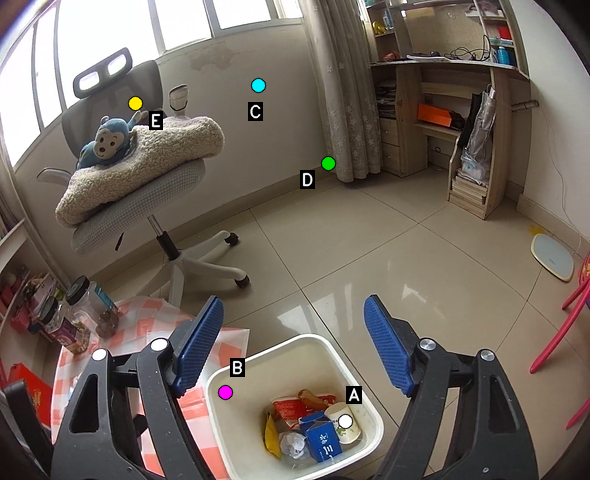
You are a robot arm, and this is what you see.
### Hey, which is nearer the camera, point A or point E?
point A

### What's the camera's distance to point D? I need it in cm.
143

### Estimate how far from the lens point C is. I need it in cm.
104

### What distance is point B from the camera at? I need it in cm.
32

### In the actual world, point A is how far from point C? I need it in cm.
144

